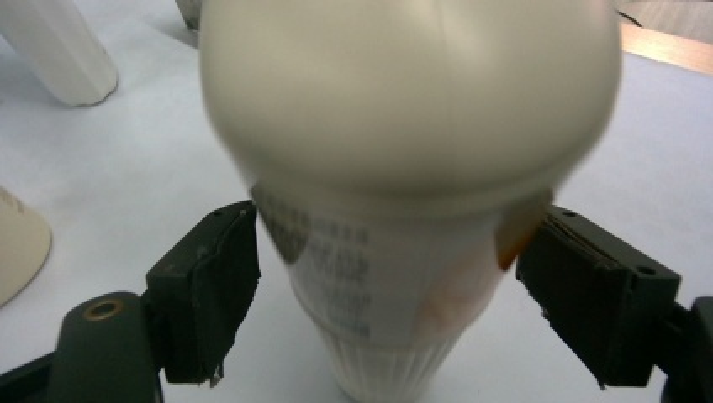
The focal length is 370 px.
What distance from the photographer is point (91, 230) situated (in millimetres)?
237

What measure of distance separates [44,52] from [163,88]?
0.082 meters

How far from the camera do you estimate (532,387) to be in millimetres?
171

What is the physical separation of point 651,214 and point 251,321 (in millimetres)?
244

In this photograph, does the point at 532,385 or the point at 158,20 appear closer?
the point at 532,385

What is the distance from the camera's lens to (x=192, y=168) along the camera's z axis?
0.867ft

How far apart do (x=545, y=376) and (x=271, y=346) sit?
0.135m

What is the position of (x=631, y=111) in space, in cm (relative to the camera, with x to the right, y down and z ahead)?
(20.5, -6.7, 27.0)

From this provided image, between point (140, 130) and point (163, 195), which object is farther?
point (140, 130)

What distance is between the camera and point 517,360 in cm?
17.8

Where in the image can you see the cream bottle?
[404,168]

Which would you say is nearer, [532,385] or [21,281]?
[532,385]

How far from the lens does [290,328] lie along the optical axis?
19.3 centimetres

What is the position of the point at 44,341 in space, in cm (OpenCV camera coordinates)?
(-16.7, 7.6, 19.5)

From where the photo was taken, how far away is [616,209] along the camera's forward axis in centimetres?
22.4

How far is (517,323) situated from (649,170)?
0.148m

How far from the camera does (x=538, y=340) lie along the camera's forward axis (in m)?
0.183

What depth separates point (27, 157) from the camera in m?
0.281
